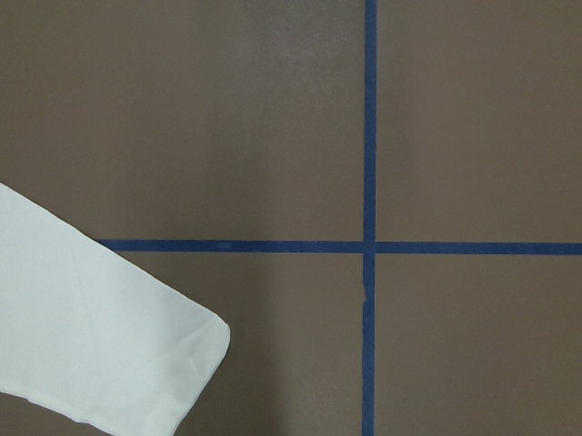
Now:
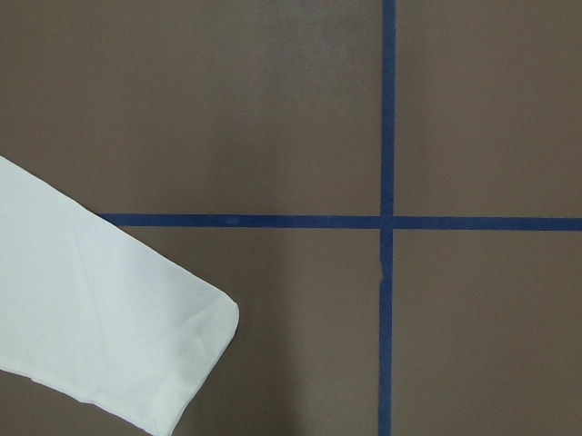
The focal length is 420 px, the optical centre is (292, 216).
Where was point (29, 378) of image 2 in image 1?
[26, 399]
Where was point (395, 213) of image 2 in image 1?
[376, 239]
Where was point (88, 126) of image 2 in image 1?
[87, 157]
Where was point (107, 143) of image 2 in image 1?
[106, 172]
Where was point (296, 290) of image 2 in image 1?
[285, 311]
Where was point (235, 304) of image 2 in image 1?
[227, 325]
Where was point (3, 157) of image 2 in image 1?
[5, 185]
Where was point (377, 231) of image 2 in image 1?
[360, 255]
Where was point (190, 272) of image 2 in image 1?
[183, 294]
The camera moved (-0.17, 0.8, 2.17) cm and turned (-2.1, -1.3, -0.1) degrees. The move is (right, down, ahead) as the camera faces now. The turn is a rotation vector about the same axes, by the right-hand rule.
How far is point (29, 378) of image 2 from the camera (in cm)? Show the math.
Same point in image 1: (26, 399)
Lens distortion: small
With the camera's turn undone = (26, 399) rotated by (2.1, 1.3, 0.1) degrees = (43, 378)
Shift in x = 43 - 29 = 14 px
Pixels from centre = 43 - 292 = -249 px
Depth = (focal length * move right - pixels from centre * move ahead) / shift = (420 * (-0.17) - (-249) * 2.17) / 14 = (-71.4 - (-540.33)) / 14 = 468.93 / 14 = 33.5 cm
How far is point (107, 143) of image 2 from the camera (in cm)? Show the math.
Same point in image 1: (106, 172)
Lens distortion: small
With the camera's turn undone = (106, 172) rotated by (2.1, 1.3, 0.1) degrees = (117, 157)
Shift in y = 157 - 143 = 14 px
Pixels from centre = 157 - 216 = -59 px
Depth = (focal length * move down - pixels from centre * move ahead) / shift = (420 * 0.8 - (-59) * 2.17) / 14 = (336 - (-128.03)) / 14 = 464.03 / 14 = 33.1 cm
